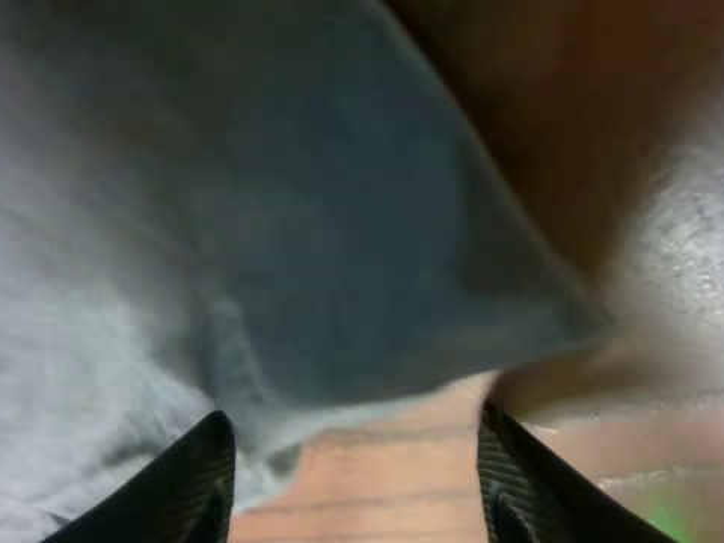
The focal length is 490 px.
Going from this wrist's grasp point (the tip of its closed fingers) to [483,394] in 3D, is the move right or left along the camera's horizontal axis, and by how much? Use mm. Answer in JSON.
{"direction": "right", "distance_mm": 24}

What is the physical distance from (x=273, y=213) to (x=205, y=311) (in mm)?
30

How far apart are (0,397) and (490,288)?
0.480 feet

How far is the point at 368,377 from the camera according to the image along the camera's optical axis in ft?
0.309

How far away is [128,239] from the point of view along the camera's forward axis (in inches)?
3.37

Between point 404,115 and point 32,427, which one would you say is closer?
point 404,115

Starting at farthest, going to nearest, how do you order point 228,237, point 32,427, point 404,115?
point 32,427 → point 228,237 → point 404,115

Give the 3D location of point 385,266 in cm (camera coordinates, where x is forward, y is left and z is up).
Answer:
(7.6, -0.4, 0.1)

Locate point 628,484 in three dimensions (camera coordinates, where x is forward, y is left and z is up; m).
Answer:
(0.095, -0.052, -0.041)

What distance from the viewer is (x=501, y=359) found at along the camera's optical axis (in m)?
0.082

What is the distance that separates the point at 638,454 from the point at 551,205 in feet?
0.180

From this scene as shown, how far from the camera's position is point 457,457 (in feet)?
0.343

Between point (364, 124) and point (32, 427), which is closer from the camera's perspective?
point (364, 124)

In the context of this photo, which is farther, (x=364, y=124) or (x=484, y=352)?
(x=484, y=352)

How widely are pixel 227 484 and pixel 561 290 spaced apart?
66 millimetres

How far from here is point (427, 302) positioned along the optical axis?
7.9cm

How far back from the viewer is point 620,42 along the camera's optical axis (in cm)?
5.0

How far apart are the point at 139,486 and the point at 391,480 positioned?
6.8cm

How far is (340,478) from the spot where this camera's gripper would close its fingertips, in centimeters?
3.4

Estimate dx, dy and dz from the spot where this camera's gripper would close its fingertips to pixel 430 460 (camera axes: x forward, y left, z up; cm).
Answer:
(1.3, -1.7, -0.7)

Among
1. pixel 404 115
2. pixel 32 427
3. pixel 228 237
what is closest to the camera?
pixel 404 115

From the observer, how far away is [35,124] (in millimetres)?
74

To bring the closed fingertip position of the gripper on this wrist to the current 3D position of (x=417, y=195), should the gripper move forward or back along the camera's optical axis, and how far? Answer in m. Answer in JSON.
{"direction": "back", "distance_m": 0.028}

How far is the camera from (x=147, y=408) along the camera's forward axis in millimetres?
123

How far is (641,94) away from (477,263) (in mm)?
29

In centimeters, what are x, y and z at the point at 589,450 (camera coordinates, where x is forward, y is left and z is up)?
(9.1, -4.2, -3.3)

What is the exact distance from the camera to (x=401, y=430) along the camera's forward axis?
10.3 centimetres
